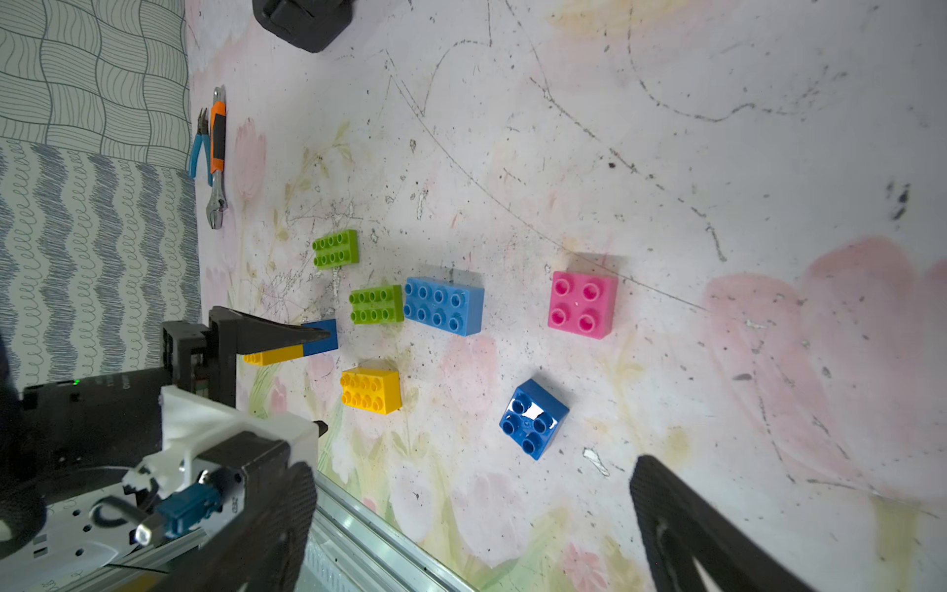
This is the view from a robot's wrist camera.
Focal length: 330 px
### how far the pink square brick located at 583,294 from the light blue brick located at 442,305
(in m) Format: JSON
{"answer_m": 0.107}

